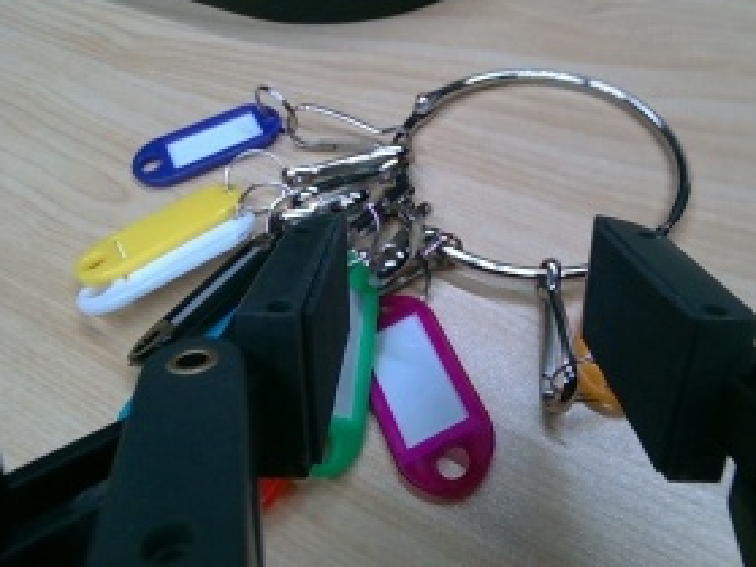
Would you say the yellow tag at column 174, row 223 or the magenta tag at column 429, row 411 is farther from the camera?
I think the yellow tag.
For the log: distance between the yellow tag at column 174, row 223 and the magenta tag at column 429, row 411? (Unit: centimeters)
My estimate is 8.5 centimeters.
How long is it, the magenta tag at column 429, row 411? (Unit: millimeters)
Somewhere around 44 millimeters.
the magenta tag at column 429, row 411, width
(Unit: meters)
About 0.021 meters, judging by the image.
